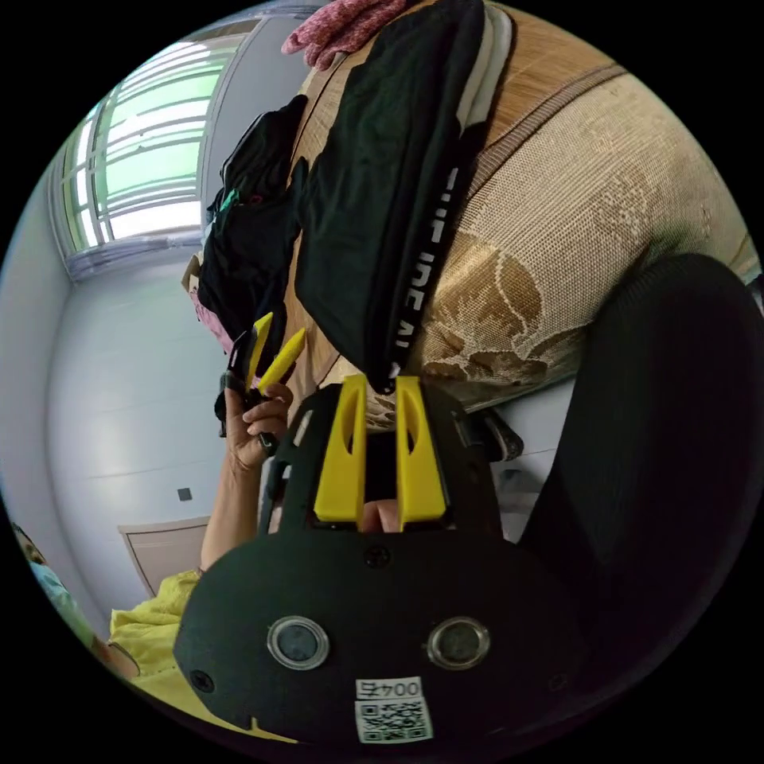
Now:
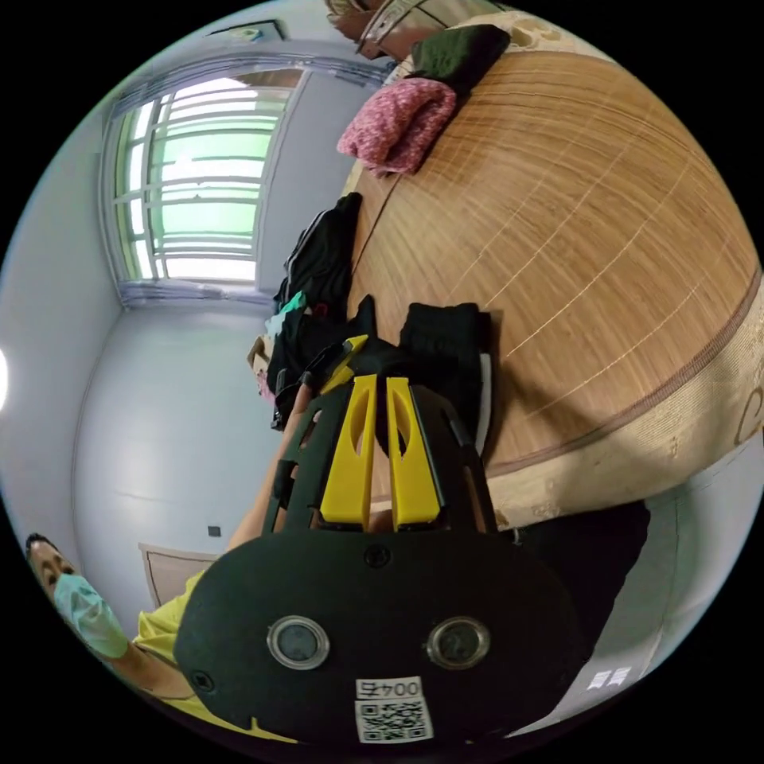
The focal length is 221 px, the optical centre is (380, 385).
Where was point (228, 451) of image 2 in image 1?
[186, 405]
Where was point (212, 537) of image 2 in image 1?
[183, 501]
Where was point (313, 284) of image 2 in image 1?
[247, 180]
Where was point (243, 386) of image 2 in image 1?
[193, 332]
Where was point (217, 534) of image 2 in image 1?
[188, 497]
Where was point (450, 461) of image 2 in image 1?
on the gripper
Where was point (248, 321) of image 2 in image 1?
hidden
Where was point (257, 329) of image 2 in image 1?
hidden
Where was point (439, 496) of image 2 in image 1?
on the gripper
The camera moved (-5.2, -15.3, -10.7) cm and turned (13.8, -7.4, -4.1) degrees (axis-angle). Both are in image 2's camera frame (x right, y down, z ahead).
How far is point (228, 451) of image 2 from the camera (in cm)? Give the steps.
Match in image 1: (186, 405)
Lens distortion: too large to triangulate
Depth ≈ 142.7 cm
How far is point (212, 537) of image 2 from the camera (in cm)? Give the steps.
Match in image 1: (183, 501)
Lens distortion: too large to triangulate
Depth ≈ 107.4 cm
